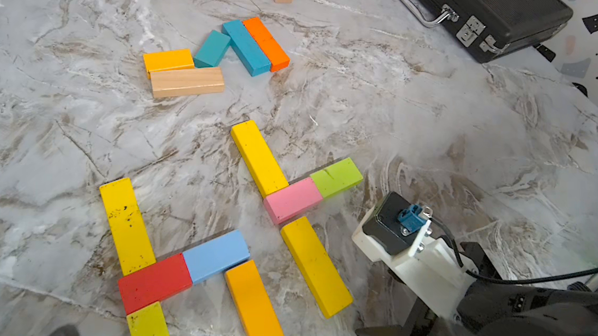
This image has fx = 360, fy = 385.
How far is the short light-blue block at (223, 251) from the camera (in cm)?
33.2
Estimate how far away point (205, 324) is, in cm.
32.2
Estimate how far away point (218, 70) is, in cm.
46.1
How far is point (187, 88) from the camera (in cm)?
44.2
